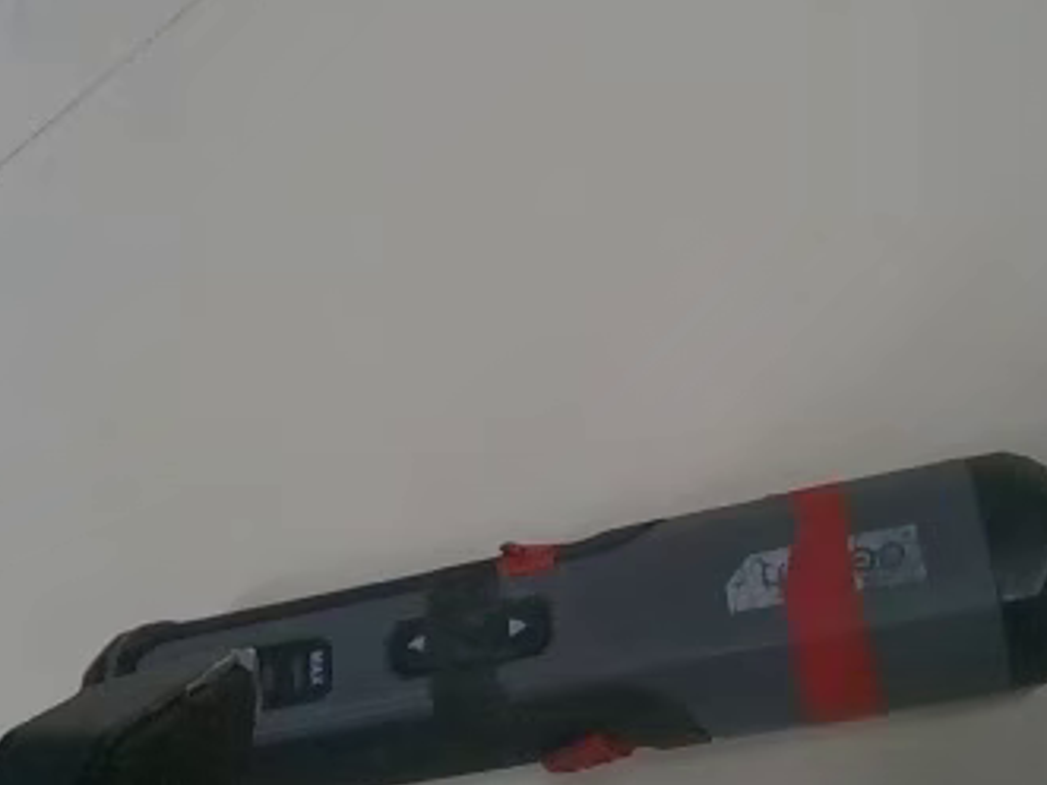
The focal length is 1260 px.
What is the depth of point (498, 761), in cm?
17.8
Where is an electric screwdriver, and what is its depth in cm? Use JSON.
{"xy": [941, 584], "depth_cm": 15.9}
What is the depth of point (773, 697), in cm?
16.7
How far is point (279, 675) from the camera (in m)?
0.184
